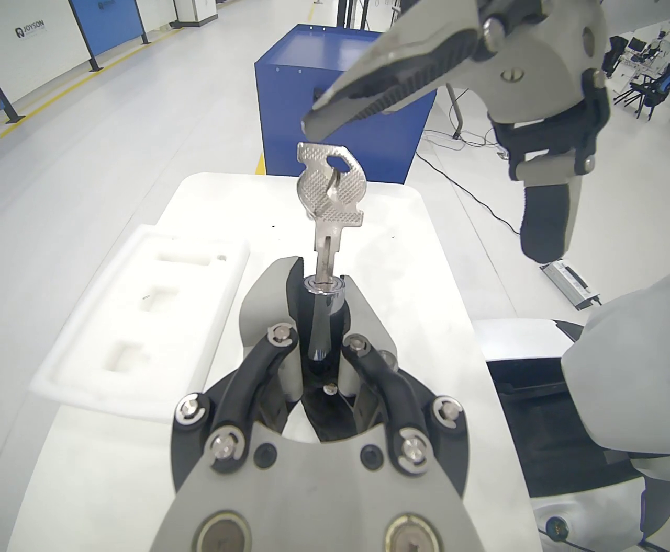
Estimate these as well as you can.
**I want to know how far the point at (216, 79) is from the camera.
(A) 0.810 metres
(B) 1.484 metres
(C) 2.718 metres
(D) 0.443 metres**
C

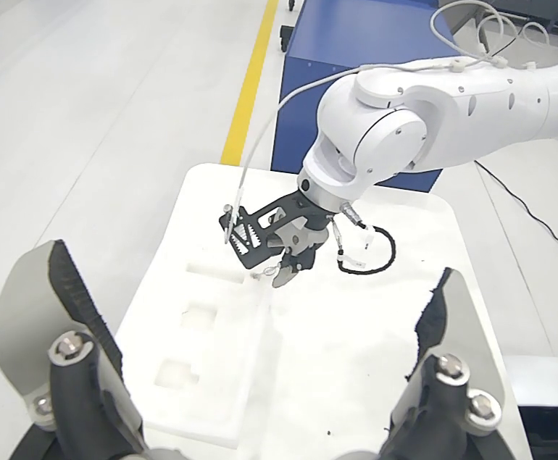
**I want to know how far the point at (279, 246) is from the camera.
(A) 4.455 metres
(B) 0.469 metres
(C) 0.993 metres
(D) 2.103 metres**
B

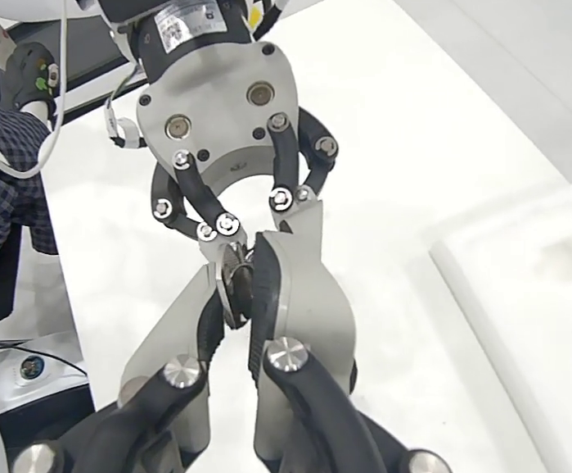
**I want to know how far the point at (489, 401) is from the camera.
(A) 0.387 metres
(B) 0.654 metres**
A

